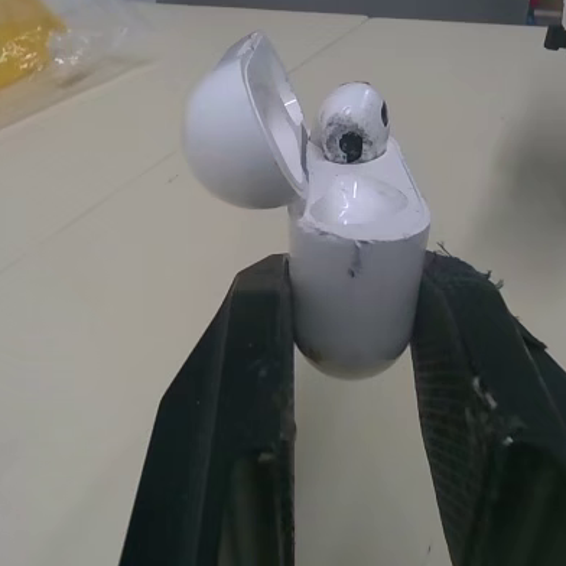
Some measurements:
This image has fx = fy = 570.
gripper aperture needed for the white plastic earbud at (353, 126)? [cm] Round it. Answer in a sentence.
The true width of the white plastic earbud at (353, 126) is 1 cm.
